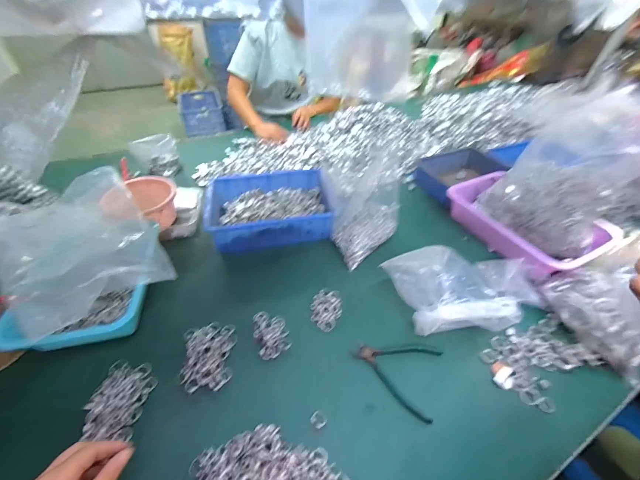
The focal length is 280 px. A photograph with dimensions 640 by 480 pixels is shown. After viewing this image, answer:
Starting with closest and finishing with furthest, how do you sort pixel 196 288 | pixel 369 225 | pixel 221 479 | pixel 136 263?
pixel 221 479 < pixel 136 263 < pixel 196 288 < pixel 369 225

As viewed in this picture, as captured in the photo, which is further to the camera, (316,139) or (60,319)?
(316,139)

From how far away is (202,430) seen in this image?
0.396m

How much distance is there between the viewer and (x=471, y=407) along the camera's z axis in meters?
0.453

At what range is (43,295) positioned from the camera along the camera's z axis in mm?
450

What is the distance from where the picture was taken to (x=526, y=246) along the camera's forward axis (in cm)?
57.5

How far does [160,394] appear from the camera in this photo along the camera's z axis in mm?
426

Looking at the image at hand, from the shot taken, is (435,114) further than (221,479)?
Yes

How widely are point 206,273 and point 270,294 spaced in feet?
0.495

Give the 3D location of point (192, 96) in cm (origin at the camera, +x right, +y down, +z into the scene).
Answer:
(-110.1, -123.7, 238.2)

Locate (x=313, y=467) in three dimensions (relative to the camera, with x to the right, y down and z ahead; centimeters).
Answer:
(-0.9, 29.0, 35.2)

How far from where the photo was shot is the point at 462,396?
0.461 metres

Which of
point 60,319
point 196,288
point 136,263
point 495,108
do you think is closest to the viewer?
point 60,319

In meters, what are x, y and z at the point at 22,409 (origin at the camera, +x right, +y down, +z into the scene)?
(-0.471, 0.269, 0.436)

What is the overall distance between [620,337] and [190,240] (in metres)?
0.831

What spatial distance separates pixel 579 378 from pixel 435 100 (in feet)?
3.994

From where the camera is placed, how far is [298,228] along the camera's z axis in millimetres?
625

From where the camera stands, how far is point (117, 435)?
380mm

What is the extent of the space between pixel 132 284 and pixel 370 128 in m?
0.799

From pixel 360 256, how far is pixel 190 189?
54.2 cm

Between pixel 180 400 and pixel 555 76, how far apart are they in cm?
219.5

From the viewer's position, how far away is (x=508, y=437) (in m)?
0.421

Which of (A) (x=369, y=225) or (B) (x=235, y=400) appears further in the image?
(A) (x=369, y=225)
